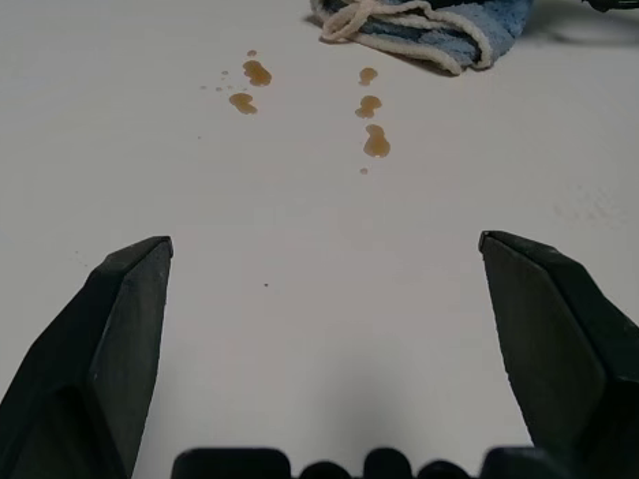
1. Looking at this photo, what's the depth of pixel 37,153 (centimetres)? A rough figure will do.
27 centimetres
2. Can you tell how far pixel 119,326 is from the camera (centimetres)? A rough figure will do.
9 centimetres
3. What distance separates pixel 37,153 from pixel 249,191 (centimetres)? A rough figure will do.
11 centimetres
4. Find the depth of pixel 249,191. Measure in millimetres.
266 millimetres
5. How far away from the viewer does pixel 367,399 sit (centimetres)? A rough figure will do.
19 centimetres
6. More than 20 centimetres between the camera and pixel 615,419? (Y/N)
N
